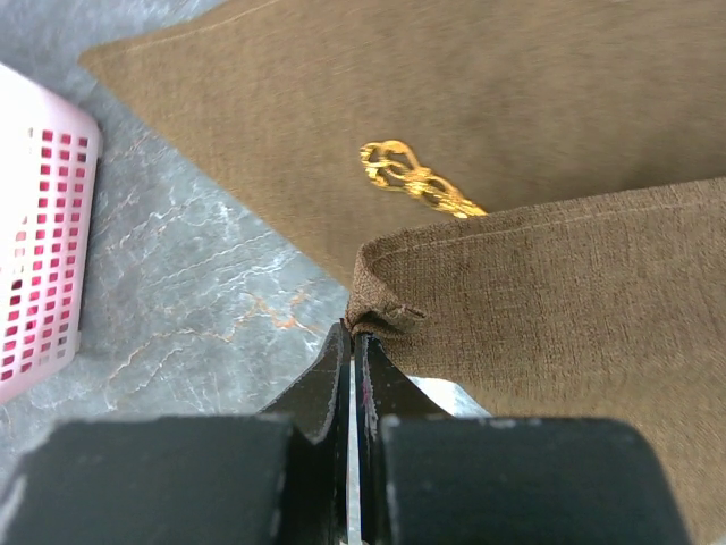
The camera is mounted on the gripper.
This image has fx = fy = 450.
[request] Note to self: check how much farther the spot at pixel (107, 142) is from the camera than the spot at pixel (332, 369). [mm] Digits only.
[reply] 219
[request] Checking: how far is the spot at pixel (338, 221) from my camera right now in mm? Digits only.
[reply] 247
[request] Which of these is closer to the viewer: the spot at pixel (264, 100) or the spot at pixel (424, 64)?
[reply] spot at pixel (424, 64)
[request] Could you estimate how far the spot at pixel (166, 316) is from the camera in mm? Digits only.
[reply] 309
